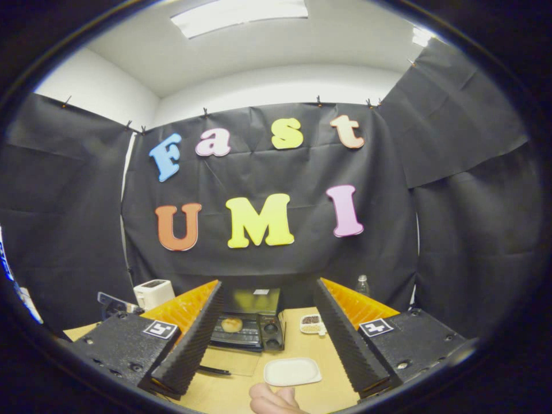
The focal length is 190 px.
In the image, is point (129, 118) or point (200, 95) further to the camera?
point (200, 95)

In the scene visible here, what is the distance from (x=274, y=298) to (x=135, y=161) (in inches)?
55.31

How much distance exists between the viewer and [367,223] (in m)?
0.935

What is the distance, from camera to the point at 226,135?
1080mm

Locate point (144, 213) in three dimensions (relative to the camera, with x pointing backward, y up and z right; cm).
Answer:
(-100.2, -4.1, -88.4)

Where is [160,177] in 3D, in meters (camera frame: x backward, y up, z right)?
(-1.032, 0.230, -0.766)

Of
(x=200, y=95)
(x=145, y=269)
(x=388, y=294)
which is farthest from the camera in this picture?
(x=200, y=95)

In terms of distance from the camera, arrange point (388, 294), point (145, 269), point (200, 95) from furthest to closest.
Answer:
point (200, 95)
point (145, 269)
point (388, 294)

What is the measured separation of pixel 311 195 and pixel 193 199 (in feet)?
2.261

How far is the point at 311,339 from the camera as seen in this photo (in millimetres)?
486

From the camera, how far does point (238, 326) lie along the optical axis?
48.2 cm

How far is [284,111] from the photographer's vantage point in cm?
110.7

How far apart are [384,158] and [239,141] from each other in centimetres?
93.3

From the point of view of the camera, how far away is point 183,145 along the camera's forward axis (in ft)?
3.557

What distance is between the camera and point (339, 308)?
0.097 meters

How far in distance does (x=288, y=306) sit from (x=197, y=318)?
95.6 centimetres

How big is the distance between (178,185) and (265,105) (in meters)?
0.866

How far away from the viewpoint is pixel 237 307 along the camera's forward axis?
1.548ft

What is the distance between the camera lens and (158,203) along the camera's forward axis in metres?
1.021

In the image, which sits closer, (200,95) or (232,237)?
(232,237)

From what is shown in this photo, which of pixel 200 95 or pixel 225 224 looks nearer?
pixel 225 224

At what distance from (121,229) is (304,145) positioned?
4.551 feet

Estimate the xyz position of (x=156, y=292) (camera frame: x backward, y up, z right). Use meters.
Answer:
(-0.657, -0.473, -0.574)
